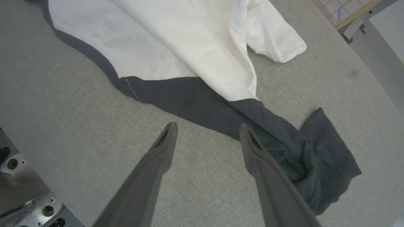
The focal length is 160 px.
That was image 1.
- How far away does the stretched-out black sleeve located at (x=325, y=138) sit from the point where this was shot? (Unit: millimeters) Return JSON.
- {"result_mm": 227}
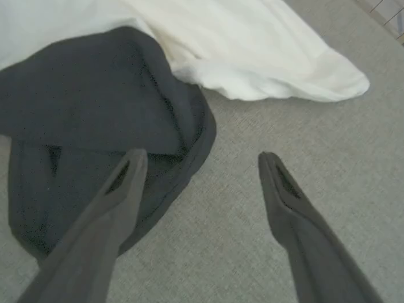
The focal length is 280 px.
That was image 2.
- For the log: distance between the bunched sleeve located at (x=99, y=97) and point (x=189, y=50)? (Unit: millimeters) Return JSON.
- {"result_mm": 82}
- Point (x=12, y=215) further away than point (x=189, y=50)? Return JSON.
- {"result": false}
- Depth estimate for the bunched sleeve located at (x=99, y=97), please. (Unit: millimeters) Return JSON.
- {"result_mm": 196}
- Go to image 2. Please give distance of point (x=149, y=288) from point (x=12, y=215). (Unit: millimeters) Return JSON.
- {"result_mm": 97}
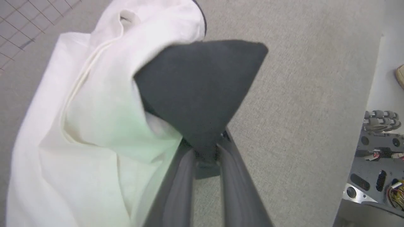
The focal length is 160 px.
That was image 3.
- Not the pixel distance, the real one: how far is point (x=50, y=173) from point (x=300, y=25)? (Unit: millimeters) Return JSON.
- {"result_mm": 368}
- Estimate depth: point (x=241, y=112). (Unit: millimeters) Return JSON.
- {"result_mm": 184}
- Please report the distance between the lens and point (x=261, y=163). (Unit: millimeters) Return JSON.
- {"result_mm": 173}
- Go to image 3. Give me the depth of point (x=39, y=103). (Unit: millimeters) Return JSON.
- {"result_mm": 159}
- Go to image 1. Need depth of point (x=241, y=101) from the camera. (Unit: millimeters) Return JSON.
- {"result_mm": 207}
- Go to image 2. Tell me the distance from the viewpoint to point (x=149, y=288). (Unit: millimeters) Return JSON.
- {"result_mm": 182}
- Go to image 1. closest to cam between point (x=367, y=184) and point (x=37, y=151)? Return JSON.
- {"result": "point (x=37, y=151)"}
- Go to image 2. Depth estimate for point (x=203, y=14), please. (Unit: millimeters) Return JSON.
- {"result_mm": 241}
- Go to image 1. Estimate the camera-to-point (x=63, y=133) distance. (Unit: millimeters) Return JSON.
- {"result_mm": 177}
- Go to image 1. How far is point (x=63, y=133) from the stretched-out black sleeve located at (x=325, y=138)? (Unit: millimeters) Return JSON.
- {"result_mm": 350}
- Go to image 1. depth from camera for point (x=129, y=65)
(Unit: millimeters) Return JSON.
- {"result_mm": 189}
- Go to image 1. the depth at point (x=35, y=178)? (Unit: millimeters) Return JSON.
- {"result_mm": 172}
